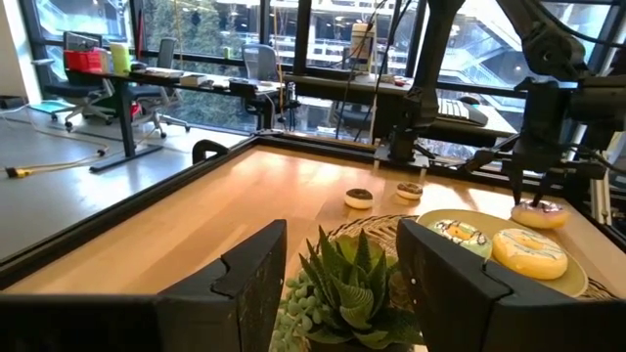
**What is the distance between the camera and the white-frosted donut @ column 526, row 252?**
It's about 387 millimeters away.

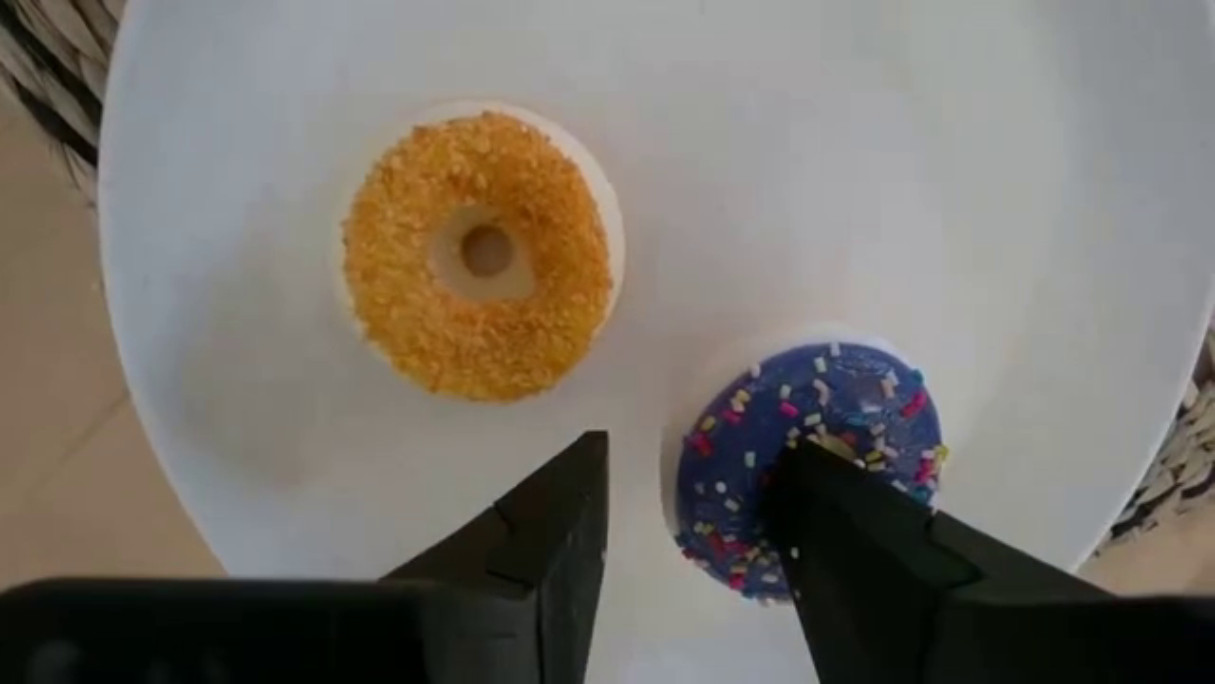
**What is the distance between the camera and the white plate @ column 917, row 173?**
It's about 132 millimeters away.

